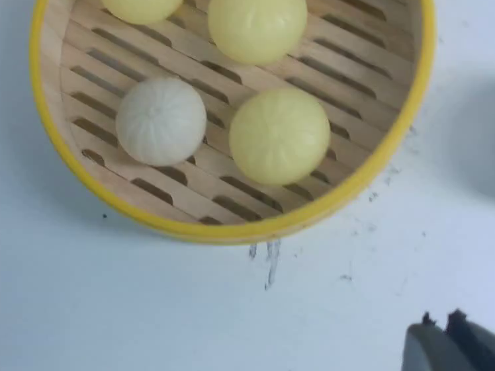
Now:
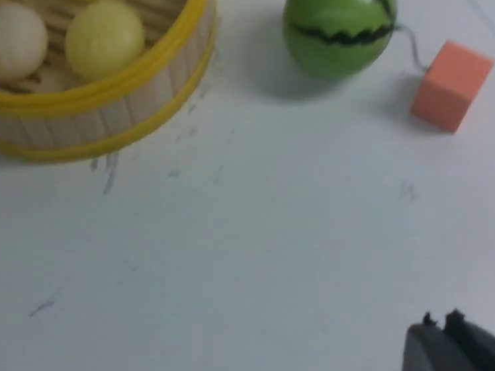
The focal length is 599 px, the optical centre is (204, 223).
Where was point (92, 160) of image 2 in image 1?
[251, 246]
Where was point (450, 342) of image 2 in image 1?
on the gripper
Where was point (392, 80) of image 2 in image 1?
out of view
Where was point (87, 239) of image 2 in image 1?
[245, 337]
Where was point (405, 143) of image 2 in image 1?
out of view
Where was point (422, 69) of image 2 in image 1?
out of view
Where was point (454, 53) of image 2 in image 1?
out of view
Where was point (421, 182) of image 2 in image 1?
out of view
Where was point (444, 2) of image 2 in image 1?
out of view
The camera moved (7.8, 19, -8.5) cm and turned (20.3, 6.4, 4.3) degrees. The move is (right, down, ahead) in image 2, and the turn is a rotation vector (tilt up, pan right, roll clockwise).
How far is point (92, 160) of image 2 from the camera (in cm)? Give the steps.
In image 1: (251, 246)
Lens distortion: small
Without the rotation = (251, 246) rotated by (-20.3, -6.4, -4.3) degrees = (195, 469)
Disparity in y = 469 − 160 = 309 px
Pixels from centre = 469 − 223 = 246 px
Depth = (focal length × move down − pixels from centre × move ahead) ÷ disparity = (599 × 19 − 246 × (-8.5)) ÷ 309 = (11381 − (-2091)) ÷ 309 = 13472 ÷ 309 = 43.6 cm
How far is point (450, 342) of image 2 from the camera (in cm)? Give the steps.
In image 1: it moves with the camera, so can't triangulate
Depth ≈ 10.0 cm
